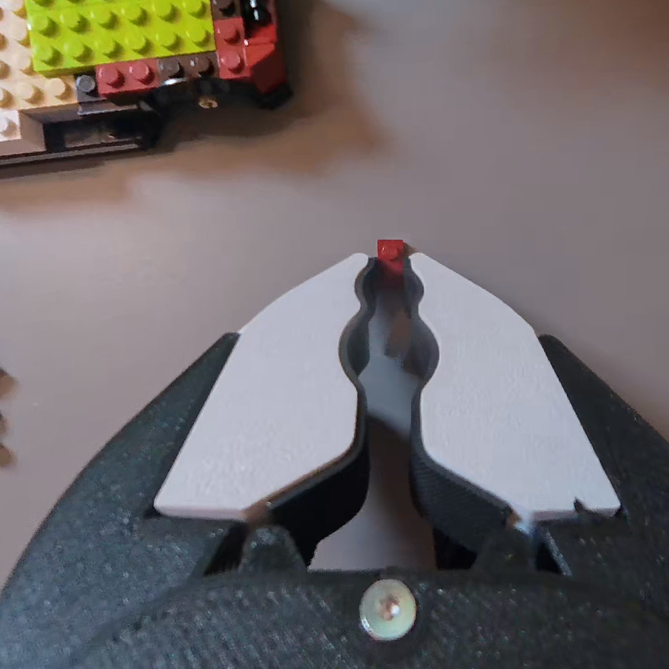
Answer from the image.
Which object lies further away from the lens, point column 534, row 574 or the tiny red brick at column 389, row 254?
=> Ranking point column 534, row 574 and the tiny red brick at column 389, row 254 by depth, the farther comes out as the tiny red brick at column 389, row 254.
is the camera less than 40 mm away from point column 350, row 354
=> No.
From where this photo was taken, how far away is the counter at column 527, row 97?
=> Along the camera's viewing axis, the counter at column 527, row 97 is 137 mm out.
